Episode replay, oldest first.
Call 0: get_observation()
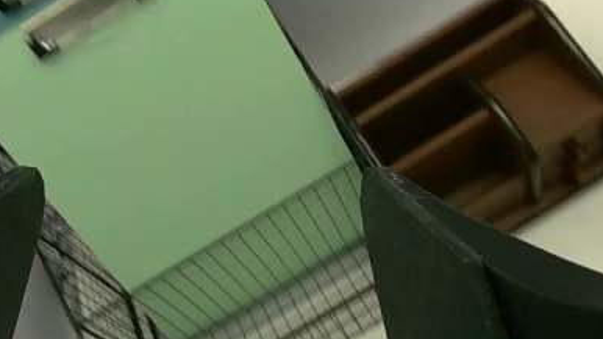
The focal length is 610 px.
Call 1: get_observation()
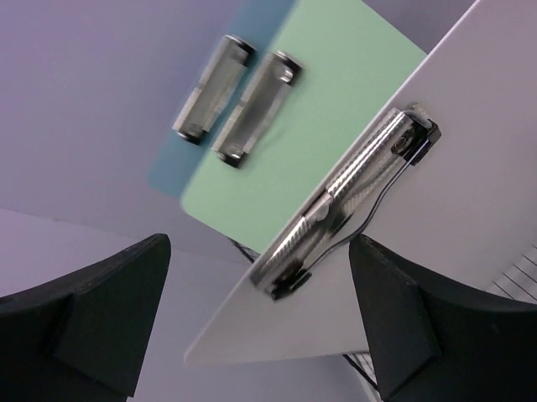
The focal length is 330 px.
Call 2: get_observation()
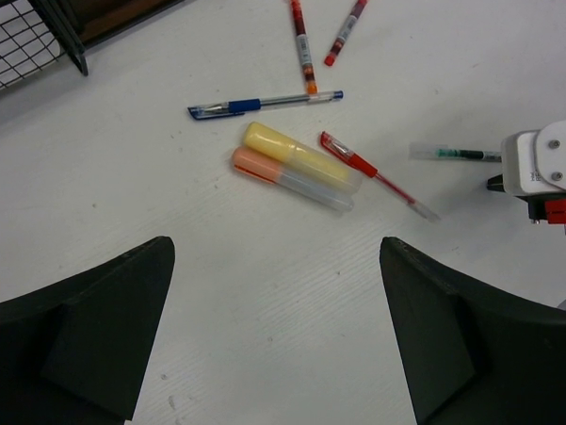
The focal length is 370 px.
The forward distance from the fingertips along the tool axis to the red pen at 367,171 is 16.9 cm.
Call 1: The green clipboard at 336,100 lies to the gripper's right.
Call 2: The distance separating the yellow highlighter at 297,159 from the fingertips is 19.4 cm.
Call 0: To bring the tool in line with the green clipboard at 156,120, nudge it left.
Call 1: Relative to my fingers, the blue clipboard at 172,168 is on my left.
